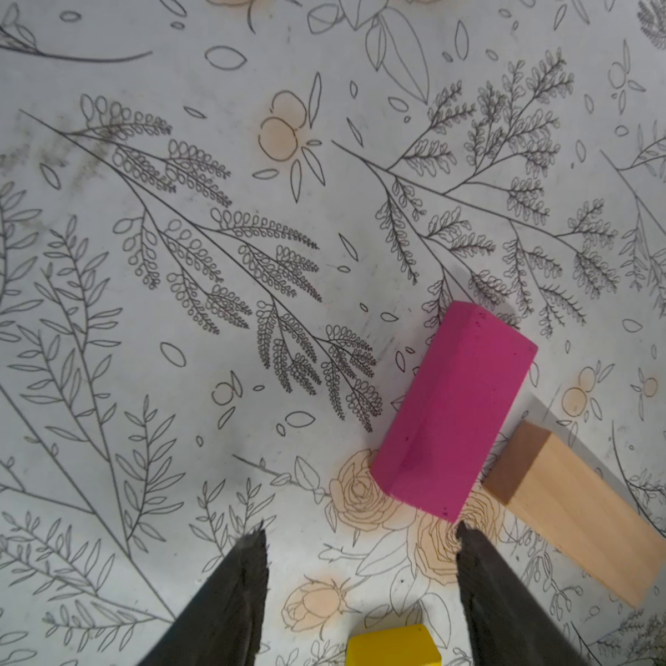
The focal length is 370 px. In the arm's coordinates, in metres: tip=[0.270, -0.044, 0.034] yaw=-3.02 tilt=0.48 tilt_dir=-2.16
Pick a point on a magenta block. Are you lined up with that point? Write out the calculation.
Magenta block: pixel (454, 410)
Spot straight below the gripper: (326, 492)
Offset right in the picture: about 0.036 m
Offset up in the picture: about 0.026 m
Picture right, in the arm's axes = (cos(yaw), sin(yaw)) = (cos(-3.02), sin(-3.02)) = (-0.993, -0.121)
Picture up, in the arm's axes = (-sin(yaw), cos(yaw)) = (0.121, -0.993)
Move = offset right * picture right + offset up * picture up = 0.036 * (-0.993, -0.121) + 0.026 * (0.121, -0.993) = (-0.033, -0.030) m
New position = tip + move = (0.270, -0.044) + (-0.033, -0.030) = (0.237, -0.074) m
Distance to move = sqrt((-0.033)^2 + (-0.030)^2) = 0.045 m
Lined up (within 0.02 m)? 0.045 >= 0.02, so no
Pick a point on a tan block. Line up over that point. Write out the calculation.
Tan block: pixel (576, 514)
Spot straight below the gripper: (326, 492)
Offset right in the picture: about 0.091 m
Offset up in the picture: about -0.017 m
Picture right, in the arm's axes = (cos(yaw), sin(yaw)) = (cos(-3.02), sin(-3.02)) = (-0.993, -0.121)
Picture up, in the arm's axes = (-sin(yaw), cos(yaw)) = (0.121, -0.993)
Move = offset right * picture right + offset up * picture up = 0.091 * (-0.993, -0.121) + (-0.017) * (0.121, -0.993) = (-0.092, 0.006) m
New position = tip + move = (0.270, -0.044) + (-0.092, 0.006) = (0.178, -0.038) m
Distance to move = sqrt((-0.092)^2 + 0.006^2) = 0.092 m
Lined up to begin with (within 0.02 m)? 0.092 >= 0.02, so no
